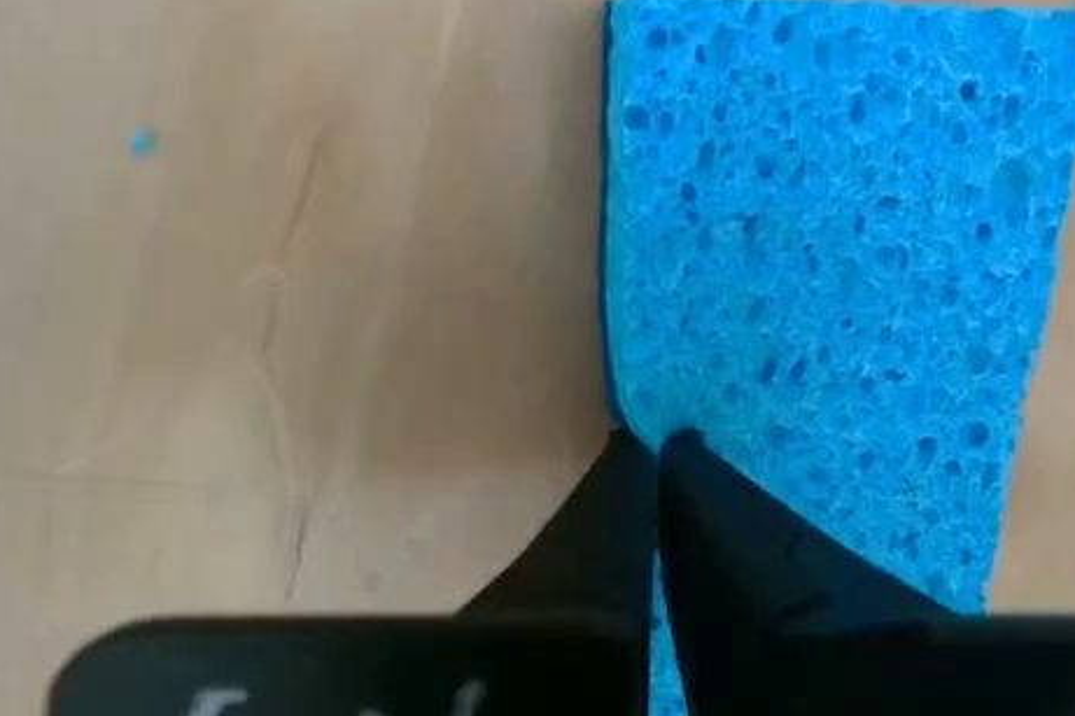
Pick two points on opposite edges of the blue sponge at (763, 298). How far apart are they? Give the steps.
True span ≈ 6.3 cm
Endpoints: (603, 291), (1048, 311)
Span in the image = √((1048 − 603)² + (311 − 291)²) = 445 px
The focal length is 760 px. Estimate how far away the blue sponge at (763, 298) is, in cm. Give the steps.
Depth = focal length × true span ÷ span in the image = 760 × 6.3 ÷ 445 = 10.8 cm
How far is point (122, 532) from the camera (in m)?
0.093
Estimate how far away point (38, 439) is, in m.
0.086
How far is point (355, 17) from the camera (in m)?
0.085
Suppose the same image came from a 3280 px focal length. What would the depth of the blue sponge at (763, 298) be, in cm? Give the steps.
Depth = focal length × true span ÷ span in the image = 3280 × 6.3 ÷ 445 = 46.4 cm
